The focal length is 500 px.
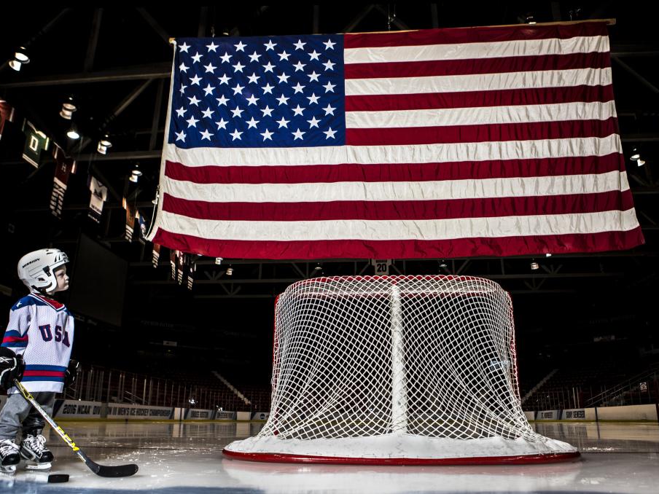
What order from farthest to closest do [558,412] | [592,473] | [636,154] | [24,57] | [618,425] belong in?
1. [558,412]
2. [618,425]
3. [636,154]
4. [24,57]
5. [592,473]

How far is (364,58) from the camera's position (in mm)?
5570

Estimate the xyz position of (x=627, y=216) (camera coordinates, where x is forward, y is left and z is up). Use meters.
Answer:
(4.78, -2.86, 0.29)

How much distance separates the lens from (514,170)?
4.97 m

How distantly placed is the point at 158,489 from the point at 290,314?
263 centimetres

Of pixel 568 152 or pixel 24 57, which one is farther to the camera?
pixel 24 57

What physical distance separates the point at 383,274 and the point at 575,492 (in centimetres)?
583

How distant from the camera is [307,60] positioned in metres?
5.62

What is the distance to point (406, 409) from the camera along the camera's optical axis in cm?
426

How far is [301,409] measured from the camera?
186 inches

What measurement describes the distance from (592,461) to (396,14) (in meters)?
8.18

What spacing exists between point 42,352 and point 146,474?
3.78 feet

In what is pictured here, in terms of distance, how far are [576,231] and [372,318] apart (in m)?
2.12

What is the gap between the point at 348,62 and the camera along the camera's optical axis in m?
5.57

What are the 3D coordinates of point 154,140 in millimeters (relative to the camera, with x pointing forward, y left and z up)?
(11117, 3907, 2373)

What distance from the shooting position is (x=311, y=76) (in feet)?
18.2

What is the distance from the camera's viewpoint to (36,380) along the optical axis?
11.1 feet

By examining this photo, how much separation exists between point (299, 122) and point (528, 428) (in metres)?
3.72

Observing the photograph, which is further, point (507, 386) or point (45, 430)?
point (45, 430)

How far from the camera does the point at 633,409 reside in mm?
19220

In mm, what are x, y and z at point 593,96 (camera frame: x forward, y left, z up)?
(5215, -2765, 1580)

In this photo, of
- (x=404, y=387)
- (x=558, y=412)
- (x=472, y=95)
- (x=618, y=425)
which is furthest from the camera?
(x=558, y=412)

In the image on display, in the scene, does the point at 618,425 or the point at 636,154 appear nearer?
the point at 636,154
